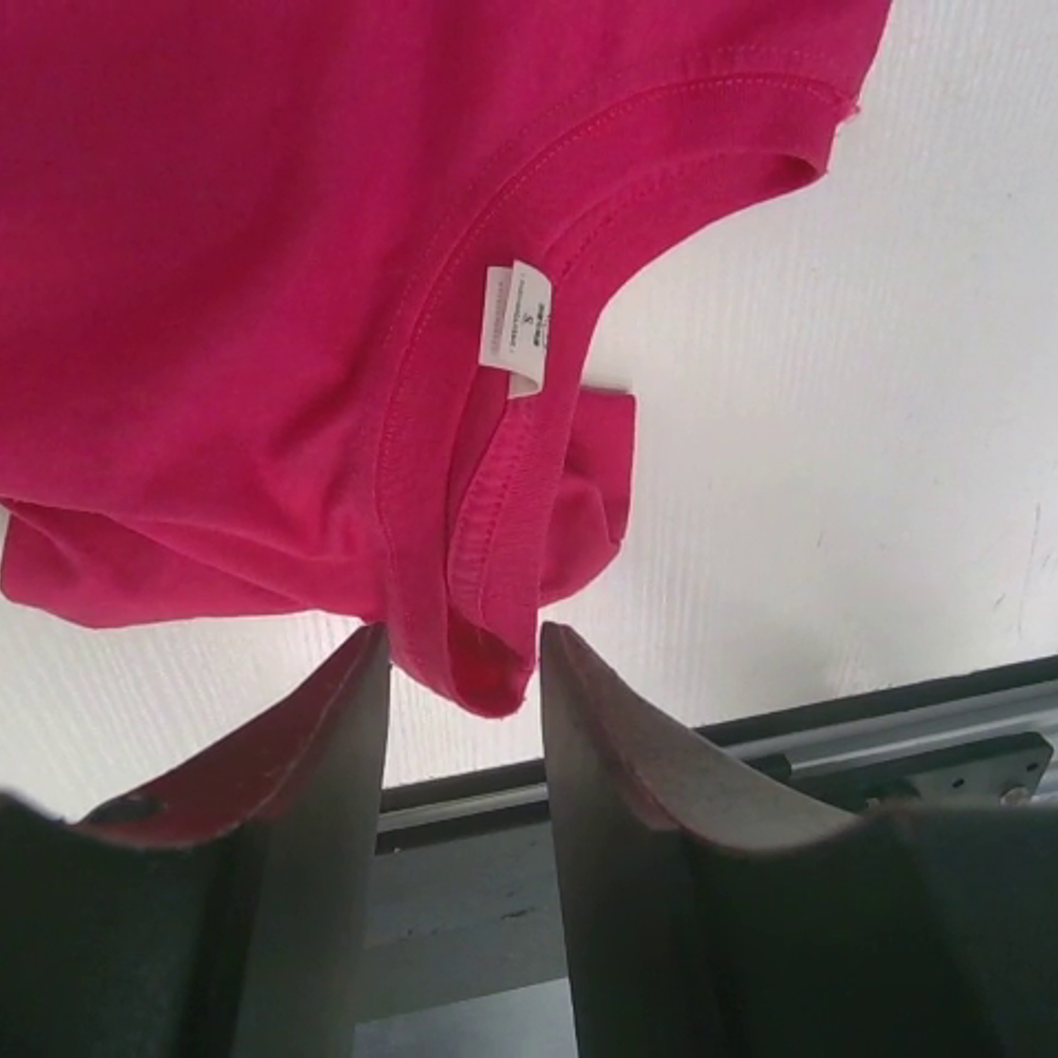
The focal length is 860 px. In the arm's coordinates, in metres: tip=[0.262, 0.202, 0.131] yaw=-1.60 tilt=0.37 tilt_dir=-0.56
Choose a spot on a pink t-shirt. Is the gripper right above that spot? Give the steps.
Pink t-shirt: pixel (126, 270)
Spot straight below the gripper: (397, 426)
Offset right in the image ≈ -0.059 m
Offset up in the image ≈ 0.044 m
Image right, in the arm's axes = (cos(yaw), sin(yaw)) = (cos(-1.60), sin(-1.60)) = (-0.029, -1.000)
Image up, in the arm's axes = (-sin(yaw), cos(yaw)) = (1.000, -0.029)
Move = offset right · image right + offset up · image up = -0.059 · (-0.029, -1.000) + 0.044 · (1.000, -0.029) = (0.046, 0.058) m
Target = tip + move = (0.262, 0.202) + (0.046, 0.058) = (0.308, 0.260) m
Distance to move = √(0.046² + 0.058²) = 0.074 m
Lined up (within 0.02 m)? 0.074 ≥ 0.02, so no
